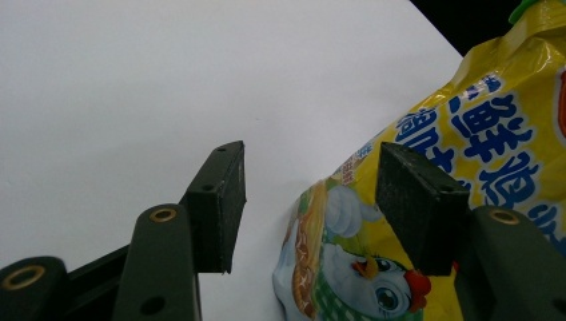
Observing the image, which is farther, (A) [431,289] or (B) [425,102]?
(B) [425,102]

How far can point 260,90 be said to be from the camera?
0.278 meters

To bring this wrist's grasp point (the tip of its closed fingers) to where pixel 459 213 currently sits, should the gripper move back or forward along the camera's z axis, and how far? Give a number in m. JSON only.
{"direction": "back", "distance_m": 0.041}

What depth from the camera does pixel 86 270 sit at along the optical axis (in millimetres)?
63

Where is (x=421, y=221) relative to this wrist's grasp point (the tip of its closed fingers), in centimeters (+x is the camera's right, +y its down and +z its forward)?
(2.6, 1.4, -3.6)

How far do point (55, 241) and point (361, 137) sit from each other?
265 mm

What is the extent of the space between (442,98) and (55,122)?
0.225 metres

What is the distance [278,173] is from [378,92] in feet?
0.667

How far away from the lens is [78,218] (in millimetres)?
161

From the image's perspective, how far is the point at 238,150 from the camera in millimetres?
104

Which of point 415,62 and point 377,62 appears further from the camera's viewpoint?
point 415,62

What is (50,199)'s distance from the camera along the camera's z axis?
160 mm

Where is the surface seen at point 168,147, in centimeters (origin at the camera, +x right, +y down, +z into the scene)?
(-8.2, -0.9, 20.7)

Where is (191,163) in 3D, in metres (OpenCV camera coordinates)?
(-0.066, 0.002, 0.208)

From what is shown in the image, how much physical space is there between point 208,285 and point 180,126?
4.56 inches

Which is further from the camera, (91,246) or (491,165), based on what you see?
(91,246)

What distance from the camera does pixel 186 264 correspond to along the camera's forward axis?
0.056 metres

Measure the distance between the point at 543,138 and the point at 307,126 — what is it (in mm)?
197

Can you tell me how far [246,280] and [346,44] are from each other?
331 mm

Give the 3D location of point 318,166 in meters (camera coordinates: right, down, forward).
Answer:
(0.032, 0.005, 0.261)

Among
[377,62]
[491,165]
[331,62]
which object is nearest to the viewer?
[491,165]

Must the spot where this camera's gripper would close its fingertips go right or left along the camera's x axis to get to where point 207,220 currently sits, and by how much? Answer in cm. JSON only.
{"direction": "left", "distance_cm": 3.0}

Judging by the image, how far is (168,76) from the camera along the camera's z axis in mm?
238

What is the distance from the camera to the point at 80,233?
0.159m

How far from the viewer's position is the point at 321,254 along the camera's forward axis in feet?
0.503

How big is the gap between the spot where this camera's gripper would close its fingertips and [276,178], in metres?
0.125

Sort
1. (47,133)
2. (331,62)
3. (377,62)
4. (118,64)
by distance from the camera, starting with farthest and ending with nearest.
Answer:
(377,62)
(331,62)
(118,64)
(47,133)
